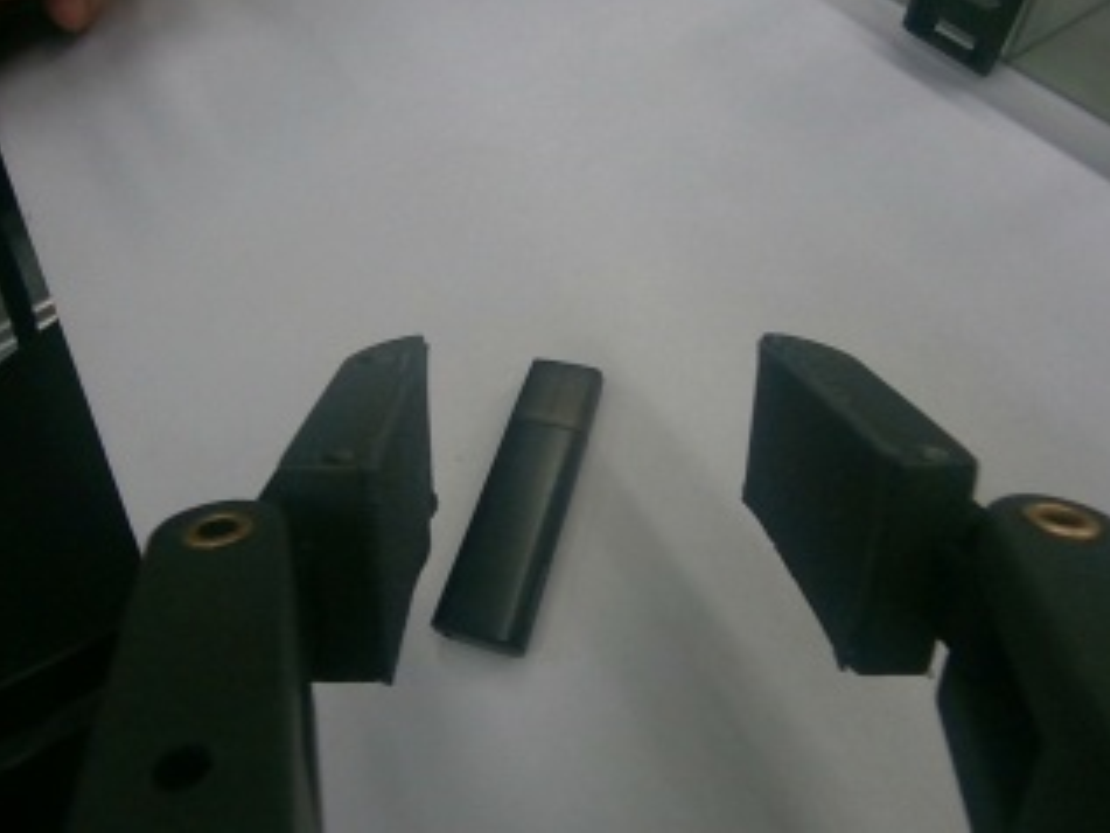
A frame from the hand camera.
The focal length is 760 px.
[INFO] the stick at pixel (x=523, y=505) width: 1.6cm
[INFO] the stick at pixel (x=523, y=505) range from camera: 14.8cm
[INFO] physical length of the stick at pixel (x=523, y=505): 6.0cm
